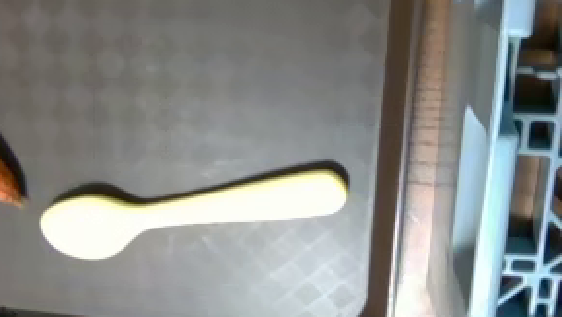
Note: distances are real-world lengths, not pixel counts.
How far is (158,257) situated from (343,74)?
138mm

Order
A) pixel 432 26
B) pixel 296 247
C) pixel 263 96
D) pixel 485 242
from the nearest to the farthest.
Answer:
1. pixel 485 242
2. pixel 432 26
3. pixel 263 96
4. pixel 296 247

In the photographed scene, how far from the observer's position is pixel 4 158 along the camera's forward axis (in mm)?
331

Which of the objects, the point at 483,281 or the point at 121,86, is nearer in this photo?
the point at 483,281

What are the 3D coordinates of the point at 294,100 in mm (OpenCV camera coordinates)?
(7, -27, 293)

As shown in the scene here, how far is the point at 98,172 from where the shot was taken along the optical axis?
1.065 ft

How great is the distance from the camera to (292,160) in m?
0.304

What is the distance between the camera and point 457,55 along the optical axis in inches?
9.93

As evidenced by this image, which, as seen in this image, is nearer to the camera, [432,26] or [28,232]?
[432,26]

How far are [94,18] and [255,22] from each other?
7.6 centimetres

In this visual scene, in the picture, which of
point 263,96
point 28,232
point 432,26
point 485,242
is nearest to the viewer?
point 485,242

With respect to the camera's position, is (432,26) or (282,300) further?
(282,300)

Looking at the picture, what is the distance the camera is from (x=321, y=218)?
0.312 metres

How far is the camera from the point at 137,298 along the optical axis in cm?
34.7

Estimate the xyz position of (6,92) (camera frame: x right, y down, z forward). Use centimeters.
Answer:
(-13.4, -3.3, 31.8)

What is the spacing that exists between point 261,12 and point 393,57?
0.062 metres

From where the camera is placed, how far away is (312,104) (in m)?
0.293

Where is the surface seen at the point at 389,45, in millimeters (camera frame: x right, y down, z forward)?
(49, -50, 276)

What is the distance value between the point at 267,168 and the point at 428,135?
79mm

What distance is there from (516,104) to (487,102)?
8.8 centimetres

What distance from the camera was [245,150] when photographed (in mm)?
306

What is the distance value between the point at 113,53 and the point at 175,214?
0.277 ft

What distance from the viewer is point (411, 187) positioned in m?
0.298
